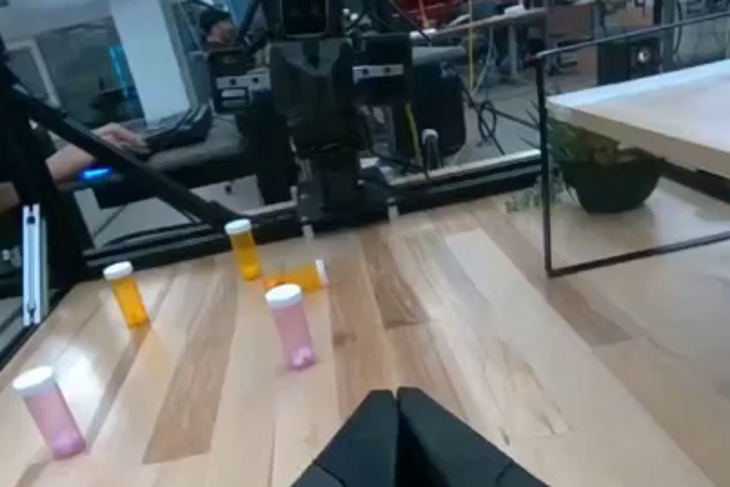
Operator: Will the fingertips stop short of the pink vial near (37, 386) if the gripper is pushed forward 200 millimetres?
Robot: Yep
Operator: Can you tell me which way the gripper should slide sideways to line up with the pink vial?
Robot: Left
